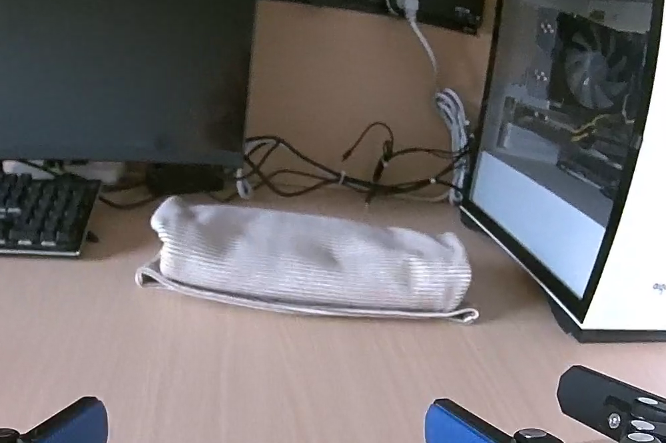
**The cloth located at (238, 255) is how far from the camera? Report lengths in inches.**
approximately 17.4 inches

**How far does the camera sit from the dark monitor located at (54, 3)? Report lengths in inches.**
approximately 18.6 inches

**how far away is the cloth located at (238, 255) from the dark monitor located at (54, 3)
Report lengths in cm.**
approximately 36.4 centimeters

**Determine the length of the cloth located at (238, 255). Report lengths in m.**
approximately 0.278 meters

